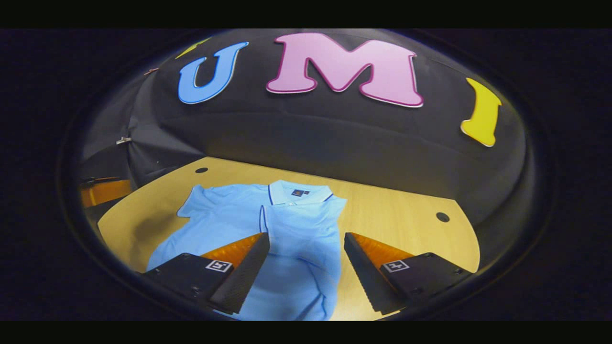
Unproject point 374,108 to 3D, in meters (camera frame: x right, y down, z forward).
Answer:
(0.165, -0.208, 0.274)

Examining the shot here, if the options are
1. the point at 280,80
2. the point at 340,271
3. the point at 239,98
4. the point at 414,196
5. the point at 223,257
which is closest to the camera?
the point at 223,257

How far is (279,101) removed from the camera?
32.7 cm

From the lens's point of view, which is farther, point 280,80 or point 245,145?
point 245,145

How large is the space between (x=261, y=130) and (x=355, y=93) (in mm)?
316

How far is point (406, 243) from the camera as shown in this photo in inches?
9.83

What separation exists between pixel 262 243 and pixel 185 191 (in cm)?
43.4

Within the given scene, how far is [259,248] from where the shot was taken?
0.11 meters

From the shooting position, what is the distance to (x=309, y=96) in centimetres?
29.7

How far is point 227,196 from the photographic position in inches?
14.53

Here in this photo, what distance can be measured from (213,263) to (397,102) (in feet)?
1.43

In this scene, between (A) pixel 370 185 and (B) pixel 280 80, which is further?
(A) pixel 370 185

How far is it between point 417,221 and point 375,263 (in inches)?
15.12

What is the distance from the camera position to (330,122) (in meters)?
0.35

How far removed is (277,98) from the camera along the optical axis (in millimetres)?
321

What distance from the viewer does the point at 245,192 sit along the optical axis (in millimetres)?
393

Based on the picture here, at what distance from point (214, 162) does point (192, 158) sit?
200mm

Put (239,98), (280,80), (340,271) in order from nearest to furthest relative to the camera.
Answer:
(340,271) < (280,80) < (239,98)

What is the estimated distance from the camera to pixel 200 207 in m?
0.30

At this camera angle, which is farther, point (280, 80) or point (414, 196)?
point (414, 196)

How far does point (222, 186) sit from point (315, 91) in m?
0.41

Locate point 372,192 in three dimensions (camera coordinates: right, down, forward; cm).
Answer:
(22.7, 3.4, 45.9)

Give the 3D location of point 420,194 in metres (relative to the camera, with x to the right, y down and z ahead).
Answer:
(0.487, 0.054, 0.459)
